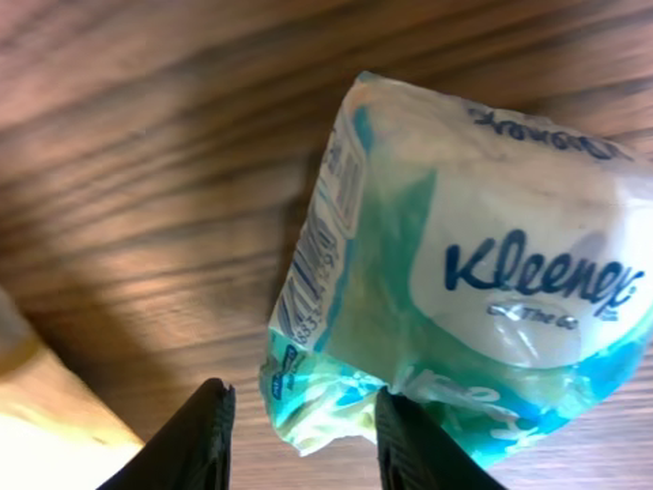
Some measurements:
In the comparison between point 105,350 and point 625,134, the closer to the camera is point 625,134.
The distance from the camera to point 289,384 is 9.7 cm.
Point 385,115 lies at a distance from point 165,302 of about 7.3 cm.
Point 608,70 is at a depth of 6.9 cm.
Comparing how far point 385,115 and point 105,192 are from the camera, the nearer is point 385,115.
Going straight from point 608,70 to point 105,350 covers 13.2 cm.
The distance between the lens and point 165,302 is 10.9 cm.
The 3D distance between point 289,384 and point 105,192 comes to 5.7 cm.
